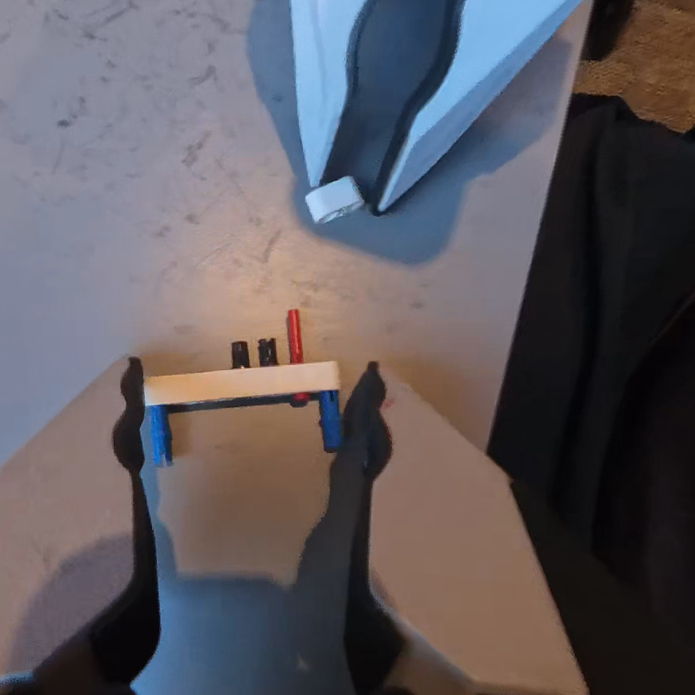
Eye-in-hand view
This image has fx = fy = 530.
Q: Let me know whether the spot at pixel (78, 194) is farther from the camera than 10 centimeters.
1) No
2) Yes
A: 2
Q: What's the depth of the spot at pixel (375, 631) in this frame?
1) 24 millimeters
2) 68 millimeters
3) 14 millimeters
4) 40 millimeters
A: 2
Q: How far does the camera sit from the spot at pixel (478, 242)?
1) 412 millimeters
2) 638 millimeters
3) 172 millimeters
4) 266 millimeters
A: 3
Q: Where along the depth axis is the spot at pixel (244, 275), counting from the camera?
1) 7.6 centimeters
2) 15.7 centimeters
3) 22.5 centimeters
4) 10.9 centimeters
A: 2
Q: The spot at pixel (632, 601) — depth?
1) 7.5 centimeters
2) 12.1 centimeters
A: 1
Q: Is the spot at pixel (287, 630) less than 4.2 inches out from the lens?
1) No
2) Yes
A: 1
